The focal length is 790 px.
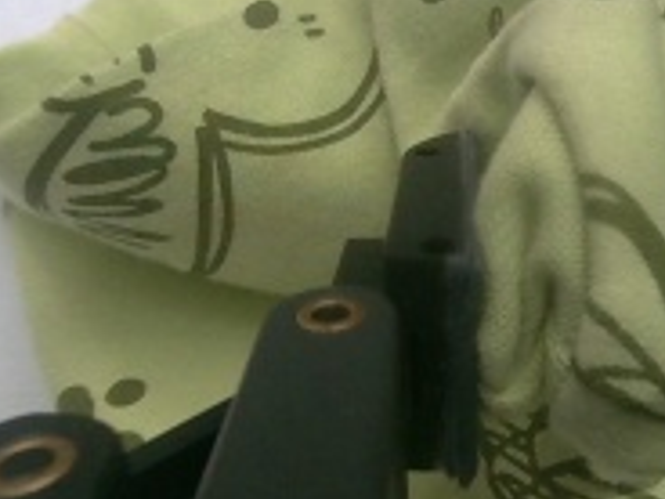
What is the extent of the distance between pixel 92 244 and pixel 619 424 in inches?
4.71

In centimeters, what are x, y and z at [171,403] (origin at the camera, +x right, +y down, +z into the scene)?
(-2.8, 2.7, 14.7)

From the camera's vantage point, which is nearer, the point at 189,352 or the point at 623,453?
the point at 623,453

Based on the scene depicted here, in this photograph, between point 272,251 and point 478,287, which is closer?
point 478,287

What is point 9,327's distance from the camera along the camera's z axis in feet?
0.568

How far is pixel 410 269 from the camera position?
0.280 ft

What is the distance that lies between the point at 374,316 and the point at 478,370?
0.016m

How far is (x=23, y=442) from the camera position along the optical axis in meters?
0.070

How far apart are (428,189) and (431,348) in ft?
0.075

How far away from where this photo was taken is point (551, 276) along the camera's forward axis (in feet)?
0.282

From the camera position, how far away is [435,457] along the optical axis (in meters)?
0.088

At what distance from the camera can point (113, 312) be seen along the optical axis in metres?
0.162

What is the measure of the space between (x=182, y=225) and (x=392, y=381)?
3.58 inches

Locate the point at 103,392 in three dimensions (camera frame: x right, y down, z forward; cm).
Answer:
(-4.0, 2.6, 14.9)

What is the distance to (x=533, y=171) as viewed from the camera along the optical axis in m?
0.089

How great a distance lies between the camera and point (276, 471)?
0.205 ft

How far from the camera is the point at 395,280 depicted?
8.6 cm

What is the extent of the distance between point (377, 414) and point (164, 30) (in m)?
0.152

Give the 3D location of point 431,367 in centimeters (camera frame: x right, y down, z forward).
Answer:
(1.1, 1.3, 8.6)

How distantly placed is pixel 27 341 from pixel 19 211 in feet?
0.086
